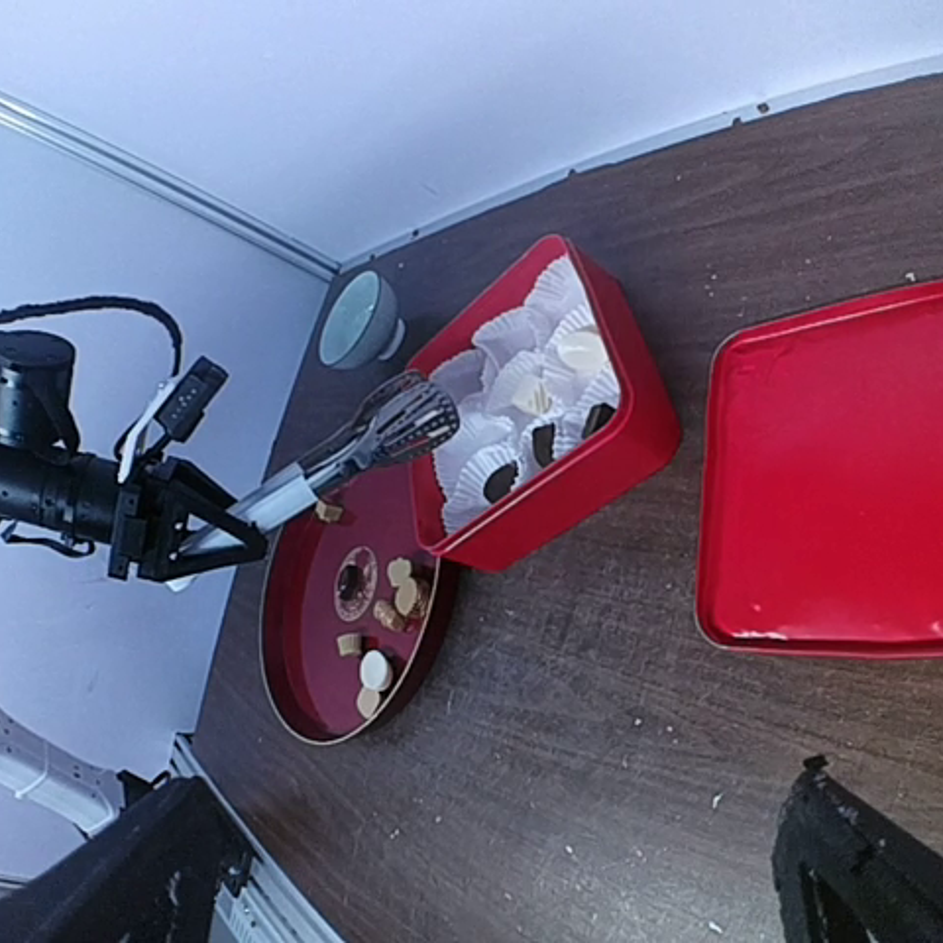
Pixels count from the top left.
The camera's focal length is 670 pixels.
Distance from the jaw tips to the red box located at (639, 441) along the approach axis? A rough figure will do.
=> The red box located at (639, 441): 286 mm.
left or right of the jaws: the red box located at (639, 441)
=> Right, I think.
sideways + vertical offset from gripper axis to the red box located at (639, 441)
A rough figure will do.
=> Shift 85 mm to the right and 49 mm down.
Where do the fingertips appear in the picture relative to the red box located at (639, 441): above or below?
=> The fingertips appear below the red box located at (639, 441) in the picture.
